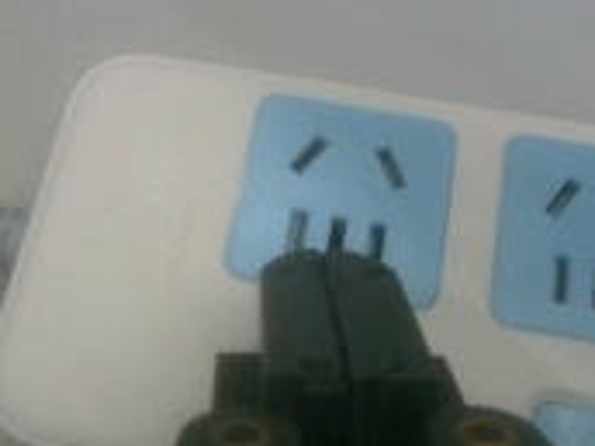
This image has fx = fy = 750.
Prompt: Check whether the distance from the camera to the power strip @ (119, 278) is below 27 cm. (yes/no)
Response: yes

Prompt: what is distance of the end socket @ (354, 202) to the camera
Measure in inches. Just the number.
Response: 4.9

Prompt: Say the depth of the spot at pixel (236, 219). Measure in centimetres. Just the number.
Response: 12.2

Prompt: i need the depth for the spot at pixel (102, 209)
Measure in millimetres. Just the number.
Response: 122

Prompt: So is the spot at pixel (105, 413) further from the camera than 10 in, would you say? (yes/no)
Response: no

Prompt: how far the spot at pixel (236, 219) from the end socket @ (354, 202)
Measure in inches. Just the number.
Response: 0.8

